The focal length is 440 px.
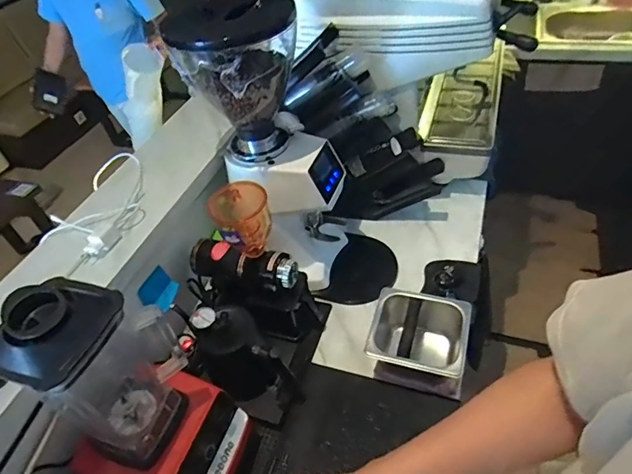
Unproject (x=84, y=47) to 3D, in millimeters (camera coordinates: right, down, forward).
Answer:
(-951, -778, 1810)

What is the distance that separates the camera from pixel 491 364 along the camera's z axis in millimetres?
1459

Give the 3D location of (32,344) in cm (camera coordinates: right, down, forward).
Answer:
(-30.7, 11.7, 47.7)

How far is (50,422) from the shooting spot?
676 mm

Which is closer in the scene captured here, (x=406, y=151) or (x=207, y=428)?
(x=207, y=428)

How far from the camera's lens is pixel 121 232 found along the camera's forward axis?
0.804 meters

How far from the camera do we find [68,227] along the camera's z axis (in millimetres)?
831

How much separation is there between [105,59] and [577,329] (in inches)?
78.30

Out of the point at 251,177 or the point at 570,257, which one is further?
the point at 570,257

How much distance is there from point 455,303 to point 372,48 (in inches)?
22.30

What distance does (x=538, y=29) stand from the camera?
1.824 meters

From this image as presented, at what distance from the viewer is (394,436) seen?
2.630ft

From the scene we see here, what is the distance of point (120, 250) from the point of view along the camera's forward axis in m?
0.792

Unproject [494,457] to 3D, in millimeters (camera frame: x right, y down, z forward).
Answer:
(179, 222, 442)

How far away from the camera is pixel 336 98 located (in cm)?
98.0

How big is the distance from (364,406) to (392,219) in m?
0.492

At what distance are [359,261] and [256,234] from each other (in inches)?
14.46

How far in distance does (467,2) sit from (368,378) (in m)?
0.751

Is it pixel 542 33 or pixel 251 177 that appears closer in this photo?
pixel 251 177

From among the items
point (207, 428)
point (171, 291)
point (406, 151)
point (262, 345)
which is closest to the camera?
point (207, 428)

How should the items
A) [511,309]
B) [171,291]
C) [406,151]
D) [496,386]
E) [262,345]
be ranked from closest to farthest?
[496,386]
[262,345]
[171,291]
[406,151]
[511,309]

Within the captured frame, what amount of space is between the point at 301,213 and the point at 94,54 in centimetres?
143.9

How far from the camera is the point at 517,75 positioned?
5.407 feet
